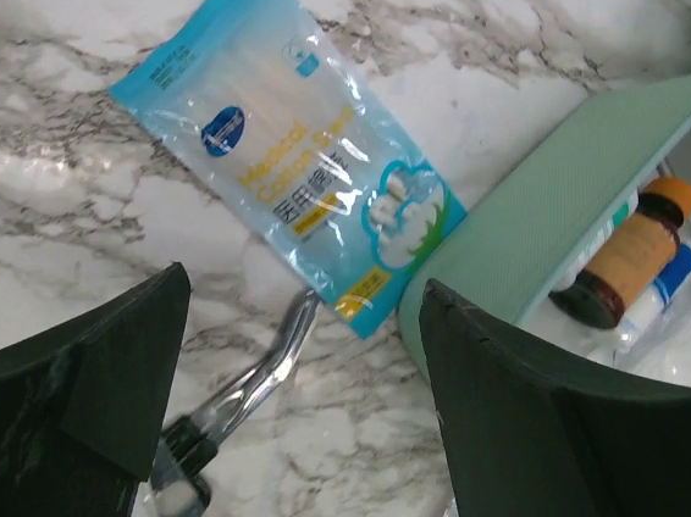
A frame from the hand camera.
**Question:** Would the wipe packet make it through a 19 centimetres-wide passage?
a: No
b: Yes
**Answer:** b

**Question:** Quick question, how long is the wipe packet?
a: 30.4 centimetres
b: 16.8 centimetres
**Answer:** b

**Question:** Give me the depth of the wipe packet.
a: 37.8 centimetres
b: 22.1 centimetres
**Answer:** b

